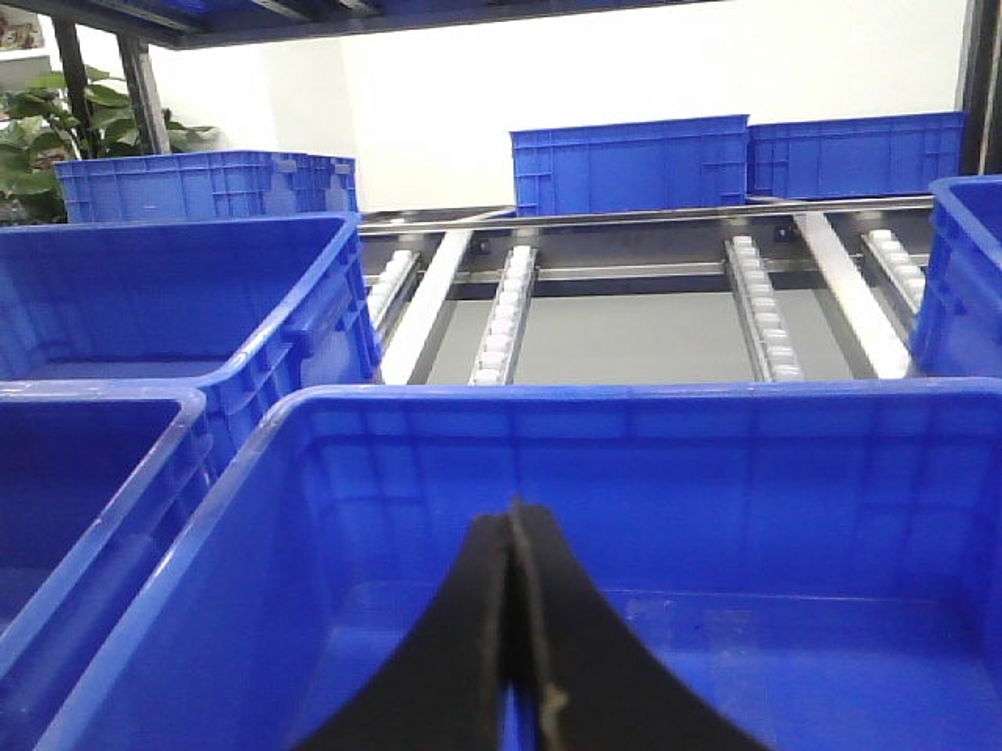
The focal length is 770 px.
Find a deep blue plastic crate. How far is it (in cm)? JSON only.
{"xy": [674, 163], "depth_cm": 143.5}
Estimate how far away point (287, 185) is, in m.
1.689
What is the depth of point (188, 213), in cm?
158.4
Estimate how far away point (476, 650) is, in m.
0.077
